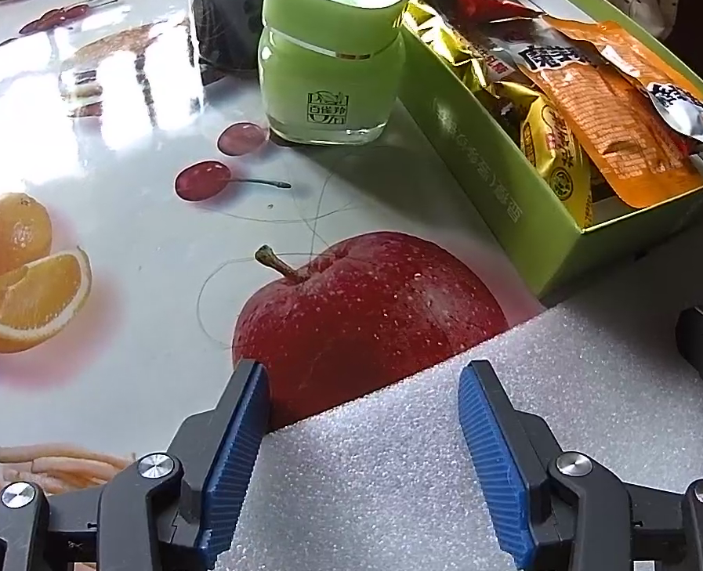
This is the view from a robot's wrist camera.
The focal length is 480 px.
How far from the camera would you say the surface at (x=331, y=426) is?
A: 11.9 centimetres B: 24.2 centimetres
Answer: A
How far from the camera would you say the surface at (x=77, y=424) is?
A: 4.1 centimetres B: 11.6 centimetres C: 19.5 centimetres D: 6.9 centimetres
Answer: B
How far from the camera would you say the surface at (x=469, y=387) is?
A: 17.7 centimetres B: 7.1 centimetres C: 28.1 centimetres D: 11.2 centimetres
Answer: D
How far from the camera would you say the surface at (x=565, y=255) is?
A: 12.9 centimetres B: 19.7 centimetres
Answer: A
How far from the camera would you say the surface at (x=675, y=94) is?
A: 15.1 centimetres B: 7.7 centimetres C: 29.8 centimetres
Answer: A
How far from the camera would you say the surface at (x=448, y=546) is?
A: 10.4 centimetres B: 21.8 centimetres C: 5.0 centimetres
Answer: A
